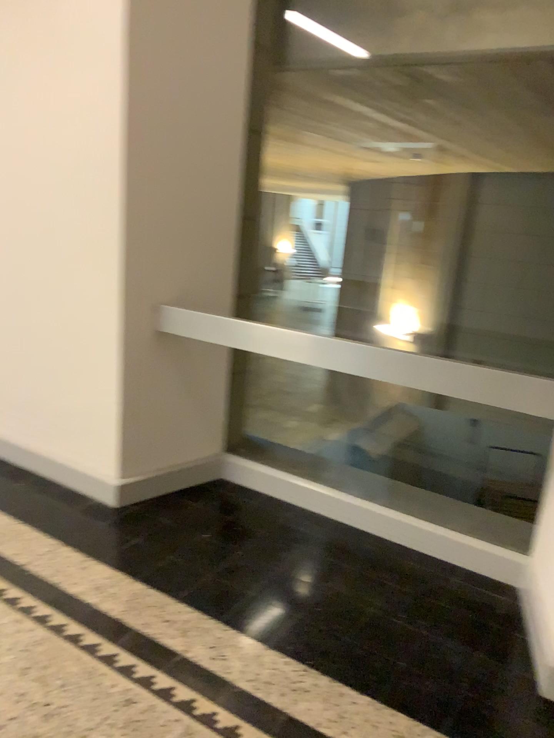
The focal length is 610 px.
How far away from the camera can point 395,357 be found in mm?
2234

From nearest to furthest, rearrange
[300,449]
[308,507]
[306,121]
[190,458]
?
[308,507], [190,458], [300,449], [306,121]

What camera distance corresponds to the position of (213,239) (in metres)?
2.93

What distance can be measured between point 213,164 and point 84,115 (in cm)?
59

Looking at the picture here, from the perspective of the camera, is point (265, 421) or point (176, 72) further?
point (265, 421)

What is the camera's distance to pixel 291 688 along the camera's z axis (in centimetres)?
188

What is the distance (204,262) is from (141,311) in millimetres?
398

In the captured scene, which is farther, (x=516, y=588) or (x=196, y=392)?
(x=196, y=392)

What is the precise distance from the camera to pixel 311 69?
3299mm

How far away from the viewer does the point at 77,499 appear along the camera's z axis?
293 cm

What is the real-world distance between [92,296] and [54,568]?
3.81ft

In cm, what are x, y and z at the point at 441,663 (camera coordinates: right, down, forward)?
(54, 99, 204)

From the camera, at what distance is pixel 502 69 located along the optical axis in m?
3.05

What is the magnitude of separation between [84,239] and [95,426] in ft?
2.85

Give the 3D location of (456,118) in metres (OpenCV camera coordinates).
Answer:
(1.20, -1.68, 4.13)

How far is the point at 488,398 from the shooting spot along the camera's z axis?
2070 mm

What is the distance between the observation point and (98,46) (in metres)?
2.49

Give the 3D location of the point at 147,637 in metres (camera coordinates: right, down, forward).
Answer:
(-0.44, 0.91, 2.05)

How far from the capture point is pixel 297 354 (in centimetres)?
243

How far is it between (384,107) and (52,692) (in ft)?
12.2

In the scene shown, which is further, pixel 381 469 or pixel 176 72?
pixel 381 469

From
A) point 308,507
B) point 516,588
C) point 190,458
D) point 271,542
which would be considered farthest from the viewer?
point 190,458

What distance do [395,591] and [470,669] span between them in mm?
437
